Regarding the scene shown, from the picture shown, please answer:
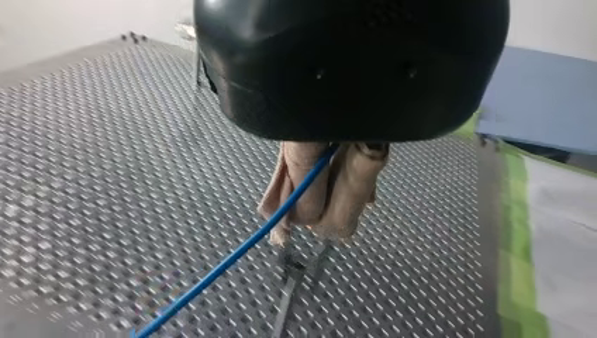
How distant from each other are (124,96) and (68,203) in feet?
0.949

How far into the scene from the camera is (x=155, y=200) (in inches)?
19.42

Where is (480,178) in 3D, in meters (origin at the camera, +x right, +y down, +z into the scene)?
(0.281, -0.007, 0.681)

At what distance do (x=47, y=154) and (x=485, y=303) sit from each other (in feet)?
1.760

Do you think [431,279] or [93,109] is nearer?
[431,279]

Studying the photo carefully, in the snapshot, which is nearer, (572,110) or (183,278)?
(183,278)

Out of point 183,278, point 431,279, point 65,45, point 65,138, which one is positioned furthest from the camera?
point 65,45

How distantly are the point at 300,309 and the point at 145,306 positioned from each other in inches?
5.39

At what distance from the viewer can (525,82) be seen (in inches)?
39.37

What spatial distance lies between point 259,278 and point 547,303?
315 mm

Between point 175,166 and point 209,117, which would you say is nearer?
point 175,166

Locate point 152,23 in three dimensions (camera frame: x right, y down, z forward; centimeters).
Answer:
(-50.1, -53.0, 143.0)

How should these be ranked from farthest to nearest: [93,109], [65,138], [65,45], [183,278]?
[65,45] → [93,109] → [65,138] → [183,278]

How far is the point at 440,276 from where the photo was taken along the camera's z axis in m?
0.470

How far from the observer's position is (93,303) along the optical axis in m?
0.366

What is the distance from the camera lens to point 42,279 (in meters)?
0.378

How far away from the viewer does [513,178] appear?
701 millimetres

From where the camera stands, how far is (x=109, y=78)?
746 millimetres

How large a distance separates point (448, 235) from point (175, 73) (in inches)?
22.72

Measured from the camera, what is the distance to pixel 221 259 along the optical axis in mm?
434

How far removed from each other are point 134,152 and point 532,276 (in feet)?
1.697

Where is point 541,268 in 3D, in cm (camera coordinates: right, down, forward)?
(28.7, 10.4, 51.8)

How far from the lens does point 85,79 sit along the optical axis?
72.2 cm
